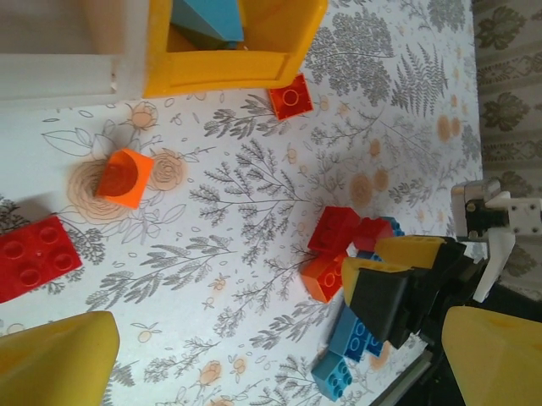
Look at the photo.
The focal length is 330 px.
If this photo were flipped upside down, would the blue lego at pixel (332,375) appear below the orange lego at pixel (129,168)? No
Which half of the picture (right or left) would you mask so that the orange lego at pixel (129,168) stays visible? Right
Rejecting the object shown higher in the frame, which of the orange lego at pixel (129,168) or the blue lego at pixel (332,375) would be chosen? The blue lego
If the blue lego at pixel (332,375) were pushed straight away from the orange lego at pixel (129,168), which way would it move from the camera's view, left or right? Right
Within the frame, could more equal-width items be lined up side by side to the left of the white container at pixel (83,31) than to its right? No
